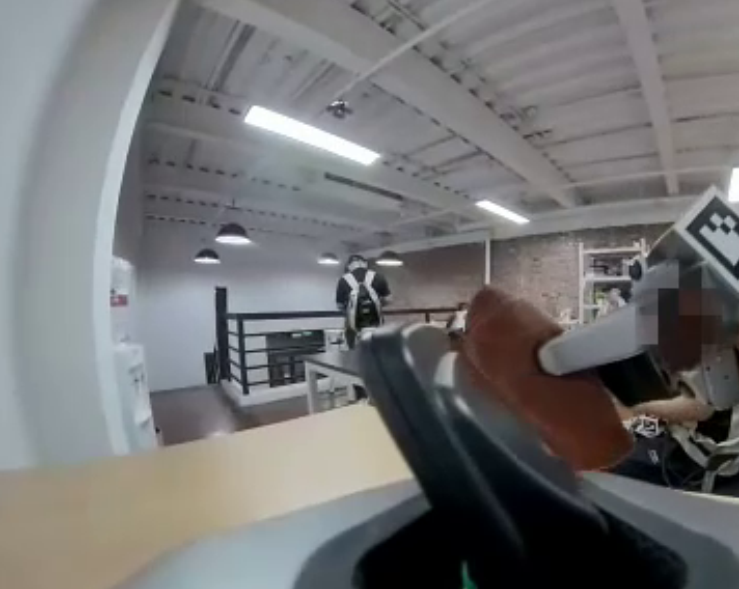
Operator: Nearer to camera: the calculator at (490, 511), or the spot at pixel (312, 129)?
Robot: the calculator at (490, 511)
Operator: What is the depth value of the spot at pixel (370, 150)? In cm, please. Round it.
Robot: roughly 277 centimetres
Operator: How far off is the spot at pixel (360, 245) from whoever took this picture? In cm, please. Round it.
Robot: roughly 574 centimetres
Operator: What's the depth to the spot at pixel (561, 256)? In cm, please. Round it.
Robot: roughly 407 centimetres
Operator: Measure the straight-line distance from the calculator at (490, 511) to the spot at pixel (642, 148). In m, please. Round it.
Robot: roughly 4.16 metres
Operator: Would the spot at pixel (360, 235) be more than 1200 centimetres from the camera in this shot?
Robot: no
